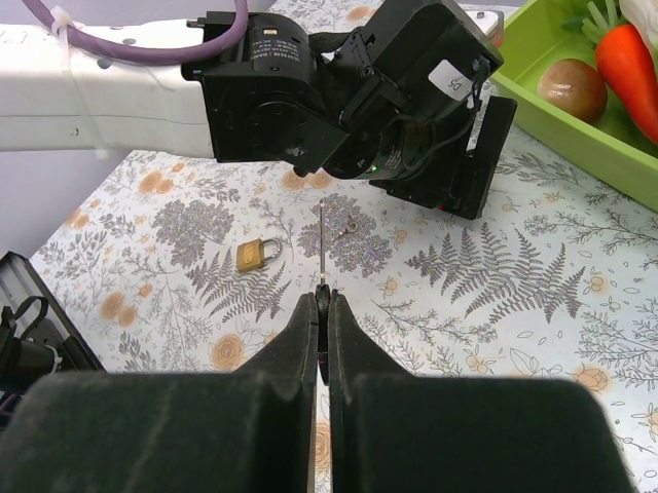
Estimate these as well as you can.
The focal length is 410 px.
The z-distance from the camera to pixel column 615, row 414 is 0.289 m.
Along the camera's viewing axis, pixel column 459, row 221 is 0.415 m out.
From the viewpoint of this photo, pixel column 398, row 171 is 0.289 m away.
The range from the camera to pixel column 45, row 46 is 0.197 m.
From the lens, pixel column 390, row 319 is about 0.389 m away.
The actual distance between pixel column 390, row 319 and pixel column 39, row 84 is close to 0.316 m.
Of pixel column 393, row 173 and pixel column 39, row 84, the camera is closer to pixel column 39, row 84.
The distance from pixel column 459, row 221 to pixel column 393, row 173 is 0.157 m.
